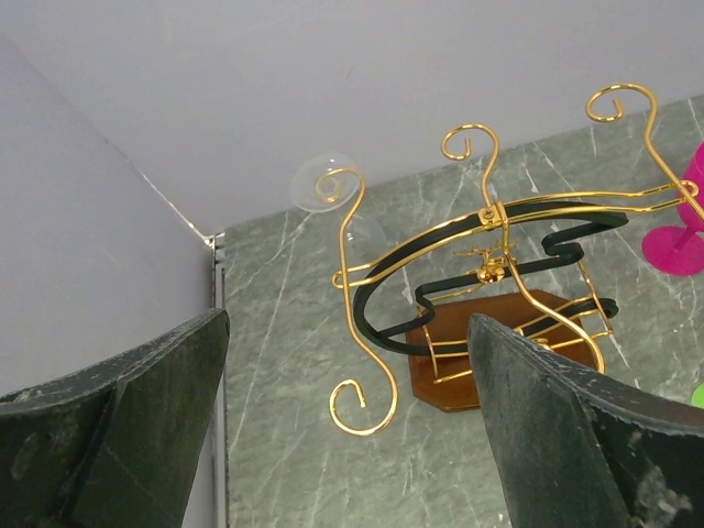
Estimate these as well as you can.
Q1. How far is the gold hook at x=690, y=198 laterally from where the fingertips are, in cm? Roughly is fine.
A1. It's 23 cm to the right.

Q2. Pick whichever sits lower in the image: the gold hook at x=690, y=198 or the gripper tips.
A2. The gripper tips are lower in the image.

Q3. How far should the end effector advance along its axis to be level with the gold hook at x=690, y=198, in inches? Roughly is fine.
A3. The gold hook at x=690, y=198: 6 in.

